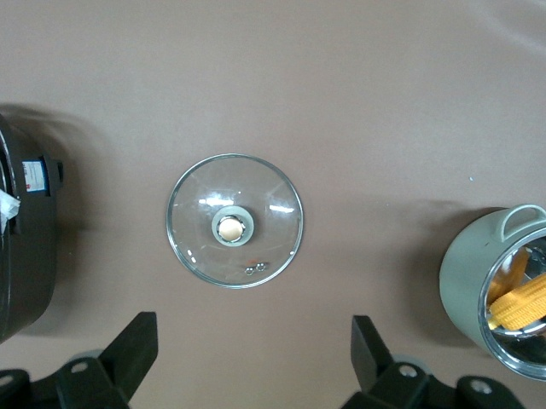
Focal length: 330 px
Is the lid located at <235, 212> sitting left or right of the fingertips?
Left

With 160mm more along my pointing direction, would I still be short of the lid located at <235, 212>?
Yes

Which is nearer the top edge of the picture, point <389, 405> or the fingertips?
The fingertips

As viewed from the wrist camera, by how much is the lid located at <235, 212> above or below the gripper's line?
Up by 21mm

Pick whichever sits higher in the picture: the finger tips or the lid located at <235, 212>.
The lid located at <235, 212>

